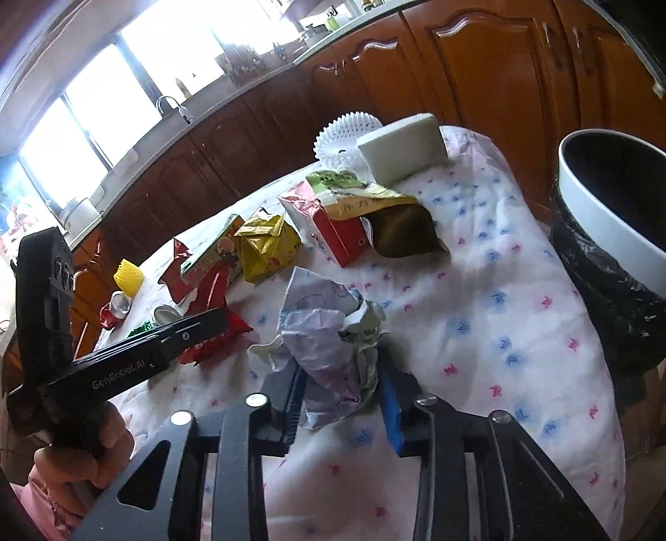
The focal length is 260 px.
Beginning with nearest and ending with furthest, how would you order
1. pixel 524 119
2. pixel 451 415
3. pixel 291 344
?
pixel 451 415 < pixel 291 344 < pixel 524 119

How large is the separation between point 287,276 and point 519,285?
0.561 feet

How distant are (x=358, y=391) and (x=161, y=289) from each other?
40.0 cm

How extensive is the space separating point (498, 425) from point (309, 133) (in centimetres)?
155.4

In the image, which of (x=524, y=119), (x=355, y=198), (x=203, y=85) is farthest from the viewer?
(x=203, y=85)

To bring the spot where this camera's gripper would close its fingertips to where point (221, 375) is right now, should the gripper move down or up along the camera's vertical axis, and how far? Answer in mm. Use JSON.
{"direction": "down", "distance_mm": 32}

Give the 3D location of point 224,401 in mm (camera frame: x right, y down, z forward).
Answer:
(-80, 81, 154)

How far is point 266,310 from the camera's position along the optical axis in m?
0.196

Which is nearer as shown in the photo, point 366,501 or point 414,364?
point 366,501

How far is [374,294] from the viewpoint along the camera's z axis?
156 millimetres

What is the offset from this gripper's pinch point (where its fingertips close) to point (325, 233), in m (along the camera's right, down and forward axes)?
(-0.010, -0.071, 0.038)

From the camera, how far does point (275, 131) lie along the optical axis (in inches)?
47.55

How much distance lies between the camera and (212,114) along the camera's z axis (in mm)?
1004

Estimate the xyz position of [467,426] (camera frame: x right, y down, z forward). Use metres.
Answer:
(0.043, 0.047, 0.069)

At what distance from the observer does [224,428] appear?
0.204ft

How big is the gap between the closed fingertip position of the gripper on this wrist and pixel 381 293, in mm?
47

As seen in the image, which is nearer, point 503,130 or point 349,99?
point 503,130

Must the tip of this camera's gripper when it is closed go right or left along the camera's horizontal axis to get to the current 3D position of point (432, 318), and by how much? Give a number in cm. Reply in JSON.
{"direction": "right", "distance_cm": 4.8}

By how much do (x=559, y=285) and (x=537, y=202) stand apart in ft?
2.262

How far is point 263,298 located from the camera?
0.207 meters

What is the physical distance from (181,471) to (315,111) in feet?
5.182

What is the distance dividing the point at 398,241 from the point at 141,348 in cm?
14.0

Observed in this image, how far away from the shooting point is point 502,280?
0.388 feet

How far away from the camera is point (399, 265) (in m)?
0.161

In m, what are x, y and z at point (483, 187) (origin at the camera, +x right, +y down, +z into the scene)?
(0.113, -0.077, 0.168)

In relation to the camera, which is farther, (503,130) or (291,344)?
(503,130)

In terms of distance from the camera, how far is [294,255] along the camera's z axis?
0.225 metres
